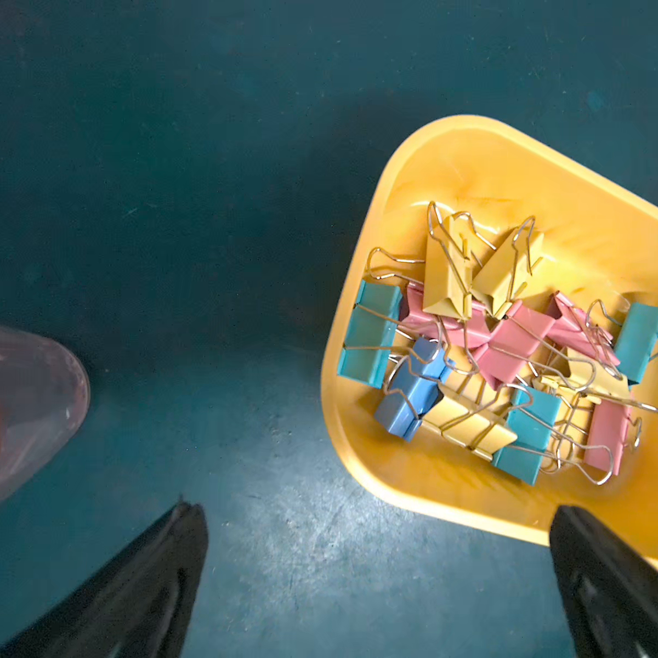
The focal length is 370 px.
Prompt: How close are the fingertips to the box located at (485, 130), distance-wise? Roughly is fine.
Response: Looks like 6 inches.

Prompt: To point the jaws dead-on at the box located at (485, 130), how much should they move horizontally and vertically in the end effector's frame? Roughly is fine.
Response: Shift 2 inches right and 3 inches up.

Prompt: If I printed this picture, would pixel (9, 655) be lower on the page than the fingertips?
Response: Yes.

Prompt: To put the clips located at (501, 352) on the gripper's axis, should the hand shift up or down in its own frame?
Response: It's down.

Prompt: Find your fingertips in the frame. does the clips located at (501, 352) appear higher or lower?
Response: The clips located at (501, 352) is higher in the frame.

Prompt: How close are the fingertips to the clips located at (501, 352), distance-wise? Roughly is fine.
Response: Looks like 6 inches.

